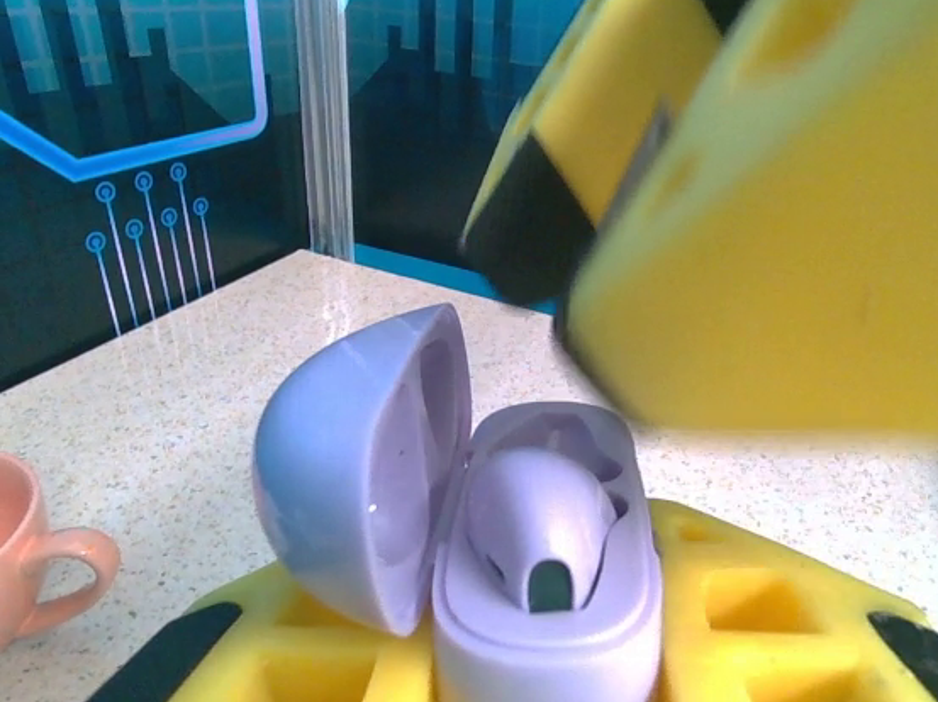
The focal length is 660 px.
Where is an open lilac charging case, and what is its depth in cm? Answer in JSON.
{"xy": [543, 602], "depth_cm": 5.3}
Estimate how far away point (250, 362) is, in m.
0.564
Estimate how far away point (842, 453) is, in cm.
51.2
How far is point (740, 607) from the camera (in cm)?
6.8
